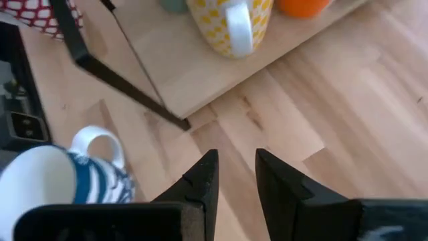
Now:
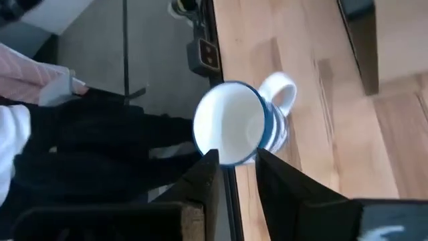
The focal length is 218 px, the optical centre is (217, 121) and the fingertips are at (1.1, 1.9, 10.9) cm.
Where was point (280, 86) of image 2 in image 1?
[92, 137]
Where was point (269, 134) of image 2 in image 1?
[86, 190]
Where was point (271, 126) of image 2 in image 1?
[87, 180]
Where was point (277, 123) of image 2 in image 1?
[100, 176]
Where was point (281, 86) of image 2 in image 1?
[92, 137]
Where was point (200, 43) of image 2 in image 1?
[13, 116]
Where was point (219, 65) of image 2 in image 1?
[46, 136]
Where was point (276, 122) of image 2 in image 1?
[97, 176]
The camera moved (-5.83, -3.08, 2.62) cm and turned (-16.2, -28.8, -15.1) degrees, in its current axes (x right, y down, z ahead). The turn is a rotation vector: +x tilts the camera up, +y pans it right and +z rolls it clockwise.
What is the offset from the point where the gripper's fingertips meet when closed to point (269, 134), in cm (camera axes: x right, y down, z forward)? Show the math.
Same point in image 1: (86, 190)
Lens distortion: small
Corrected for the turn = (86, 190) rotated by (16.2, 28.8, 15.1) degrees = (207, 104)
Parallax in x = 207 - 269 = -62 px
Pixels from centre = 207 - 217 = -10 px
Depth = (focal length × move right - pixels from centre × move ahead) / parallax = (218 × (-5.83) - (-10) × 2.62) / (-62) = (-1270.94 - (-26.2)) / (-62) = -1244.74 / (-62) = 20.1 cm
Right of the camera = (x - centre x) × depth / focal length = (269 - 217) × 20.1 / 218 = 4.8 cm
Down from the camera = (y - centre y) × depth / focal length = (134 - 121) × 20.1 / 218 = 1.2 cm
From the fingertips = (right, down, depth) - fingertips = (4.8, 1.2, 20.1) - (1.1, 1.9, 10.9) = (3.7, -0.7, 9.2) cm
Between the fingers? no
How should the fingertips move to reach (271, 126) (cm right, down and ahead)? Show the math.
Same point in image 1: (87, 180)
Lens distortion: small
Corrected for the turn = (87, 180) rotated by (16.2, 28.8, 15.1) degrees = (209, 96)
Parallax in x = 209 - 271 = -62 px
Pixels from centre = 209 - 217 = -8 px
Depth = (focal length × move right - pixels from centre × move ahead) / parallax = (218 × (-5.83) - (-8) × 2.62) / (-62) = (-1270.94 - (-20.96)) / (-62) = -1249.98 / (-62) = 20.2 cm
Right of the camera = (x - centre x) × depth / focal length = (271 - 217) × 20.2 / 218 = 5.0 cm
Down from the camera = (y - centre y) × depth / focal length = (126 - 121) × 20.2 / 218 = 0.5 cm
From the fingertips = (right, down, depth) - fingertips = (5.0, 0.5, 20.2) - (1.1, 1.9, 10.9) = (3.9, -1.4, 9.3) cm
Between the fingers? no
